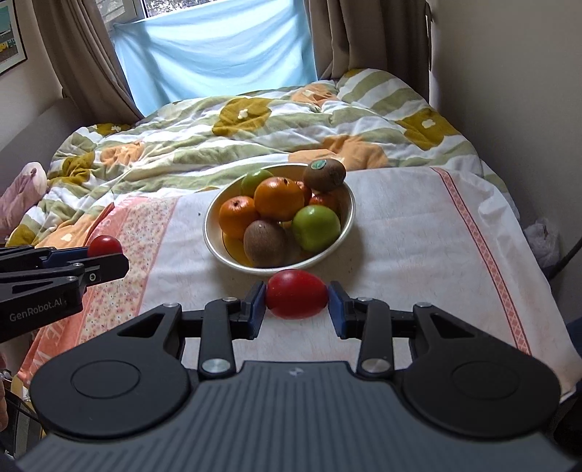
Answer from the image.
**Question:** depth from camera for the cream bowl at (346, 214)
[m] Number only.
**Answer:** 0.341

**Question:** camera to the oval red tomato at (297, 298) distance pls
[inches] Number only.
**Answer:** 5.1

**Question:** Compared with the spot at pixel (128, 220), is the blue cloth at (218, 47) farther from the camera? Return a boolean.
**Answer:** true

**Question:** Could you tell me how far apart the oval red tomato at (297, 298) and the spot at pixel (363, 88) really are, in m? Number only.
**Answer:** 1.139

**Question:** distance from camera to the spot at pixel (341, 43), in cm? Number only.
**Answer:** 102.6

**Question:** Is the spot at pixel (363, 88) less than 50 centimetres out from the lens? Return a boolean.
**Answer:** false

